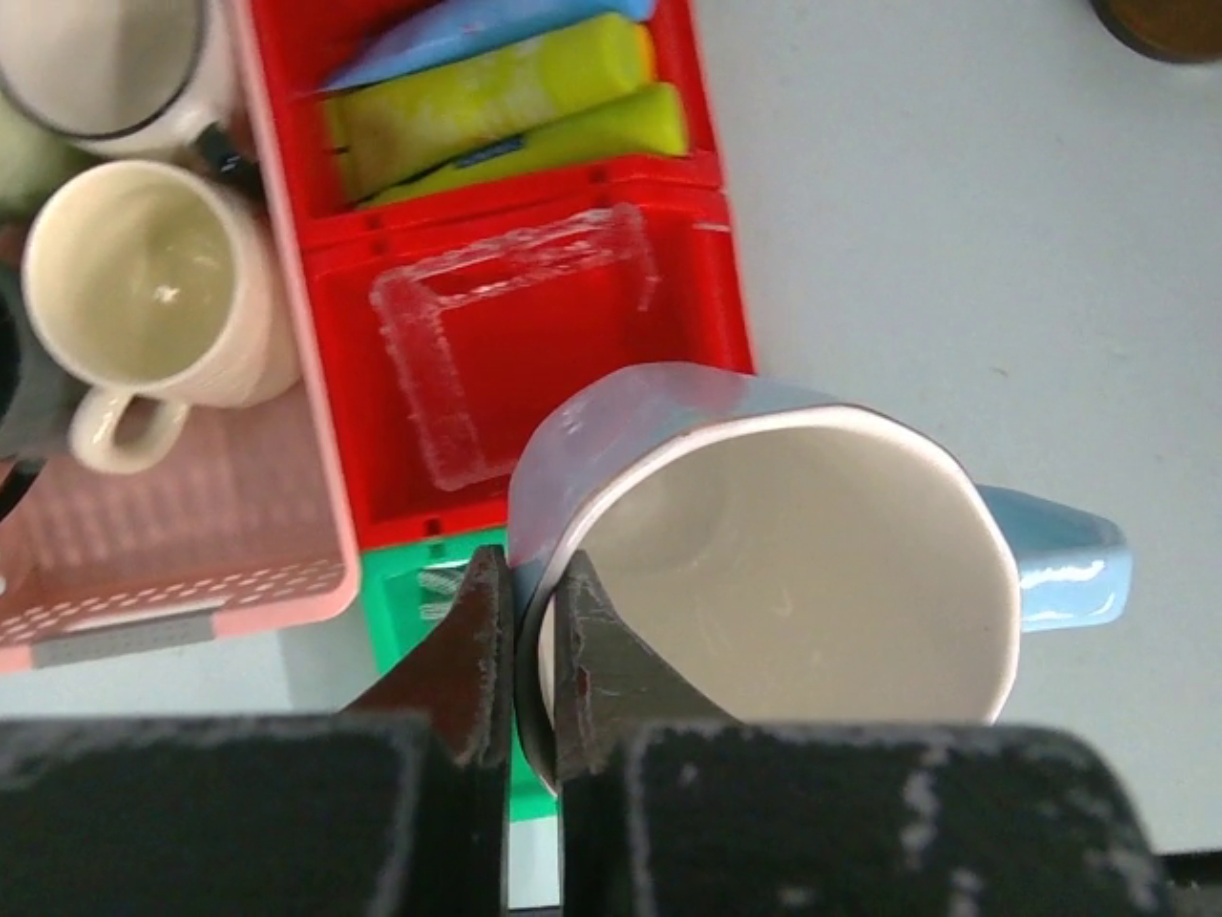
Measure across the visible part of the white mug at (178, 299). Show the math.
Physical size: about 9.4 cm
Edges: (44, 342), (273, 270)
Apparent size = sqrt((273 - 44)^2 + (342 - 270)^2) = 240 px
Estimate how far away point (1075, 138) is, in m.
0.372
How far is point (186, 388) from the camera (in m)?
0.329
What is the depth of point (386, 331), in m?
0.365
